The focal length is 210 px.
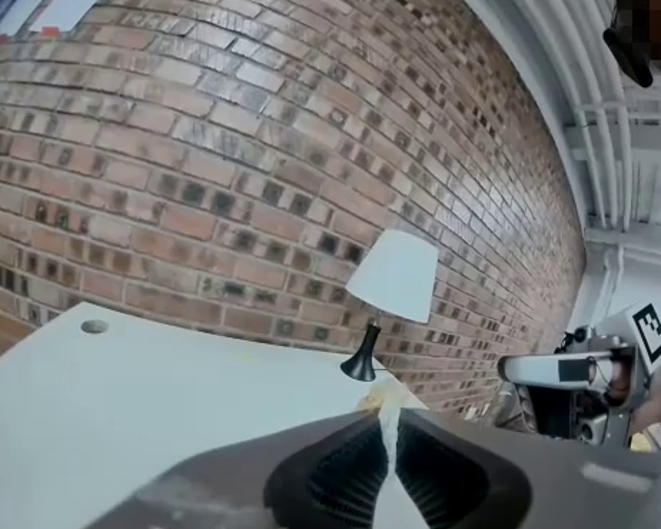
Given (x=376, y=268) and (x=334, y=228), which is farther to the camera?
(x=334, y=228)

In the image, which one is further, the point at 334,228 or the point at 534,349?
the point at 534,349

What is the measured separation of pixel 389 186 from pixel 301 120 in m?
0.289

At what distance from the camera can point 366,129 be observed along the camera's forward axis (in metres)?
0.554

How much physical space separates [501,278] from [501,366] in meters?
1.009

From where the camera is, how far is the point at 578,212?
4.187 ft

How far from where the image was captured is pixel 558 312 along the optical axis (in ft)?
4.601

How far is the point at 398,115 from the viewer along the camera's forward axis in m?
0.574

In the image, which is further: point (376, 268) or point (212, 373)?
point (376, 268)

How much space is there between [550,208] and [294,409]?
5.838ft

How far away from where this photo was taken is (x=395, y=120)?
0.574 m

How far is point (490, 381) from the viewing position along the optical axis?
102.0 centimetres

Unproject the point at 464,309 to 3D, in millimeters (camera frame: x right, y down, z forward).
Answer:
(566, 183, 792)

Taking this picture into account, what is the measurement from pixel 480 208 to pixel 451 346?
61.6 cm

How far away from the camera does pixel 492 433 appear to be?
1.97 inches

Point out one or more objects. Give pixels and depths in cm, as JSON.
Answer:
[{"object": "brick wall", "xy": [206, 140], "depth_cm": 44.7}]

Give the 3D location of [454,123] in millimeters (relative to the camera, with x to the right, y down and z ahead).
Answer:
(406, -526, 640)

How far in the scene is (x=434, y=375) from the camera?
0.792 meters
